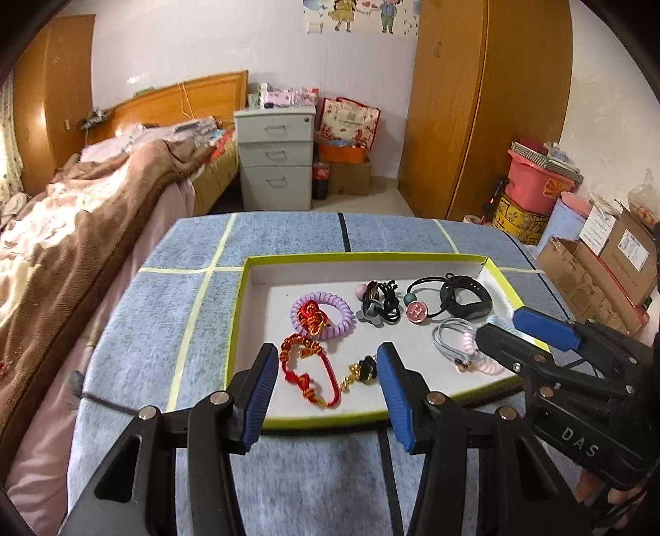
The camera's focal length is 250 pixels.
Prompt: please estimate depth for the tall wooden wardrobe at (487, 107)
[mm] No need to be exact. Digits only.
Response: 650

Prompt: What is the direct line distance between the tray at (237, 330) and the point at (308, 467), in mm? No need to be exact. Digits only.
Response: 112

Prompt: Is the tray at (237, 330) nearer to the camera than the patterned bag at (351, 122), or the other way round?
Response: tray

Prompt: Distance from camera to the grey three-drawer nightstand at (275, 158): does it exceed 2100mm?
Response: No

Prompt: Can you tell how far the point at (258, 192) is from the camera, in mm? No need to be exact. Digits only.
Response: 1268

